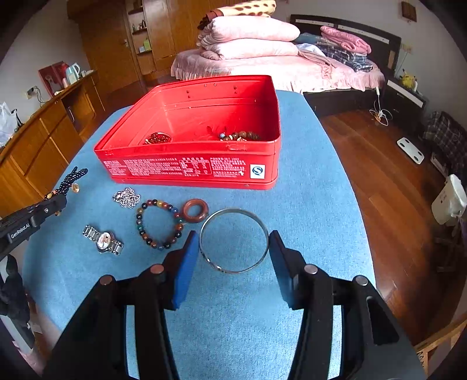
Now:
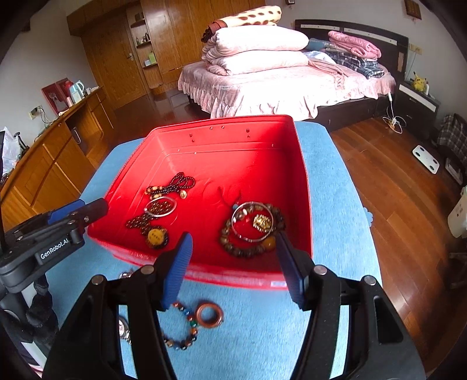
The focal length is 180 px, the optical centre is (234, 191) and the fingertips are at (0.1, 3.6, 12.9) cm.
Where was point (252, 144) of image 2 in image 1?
[238, 100]
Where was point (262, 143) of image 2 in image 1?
[246, 99]
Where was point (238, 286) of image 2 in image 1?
[223, 185]
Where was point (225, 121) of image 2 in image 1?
[217, 79]
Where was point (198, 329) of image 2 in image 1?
[183, 225]
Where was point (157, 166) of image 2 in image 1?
[155, 118]
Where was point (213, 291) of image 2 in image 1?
[201, 193]
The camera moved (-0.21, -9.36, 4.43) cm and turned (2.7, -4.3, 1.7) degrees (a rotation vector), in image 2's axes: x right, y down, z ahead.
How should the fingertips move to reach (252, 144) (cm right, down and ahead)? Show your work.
Same point in image 1: (238, 100)
Lens distortion: too large to triangulate
Estimated depth ≈ 30.2 cm
Right of the camera ≈ 3.1 cm
Down from the camera ≈ -8.1 cm
From the fingertips = (right, down, depth) - fingertips = (3.1, -8.1, 30.2) - (0.1, 3.6, 12.9) = (3.0, -11.7, 17.3) cm
Would closing now pinch that exact spot? no
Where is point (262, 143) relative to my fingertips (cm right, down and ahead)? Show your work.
Same point in image 1: (246, 99)
Lens distortion: too large to triangulate
Estimated depth ≈ 29.8 cm
Right of the camera ≈ 4.8 cm
Down from the camera ≈ -8.2 cm
From the fingertips = (right, down, depth) - fingertips = (4.8, -8.2, 29.8) - (0.1, 3.6, 12.9) = (4.7, -11.8, 16.9) cm
Would closing now pinch that exact spot? no
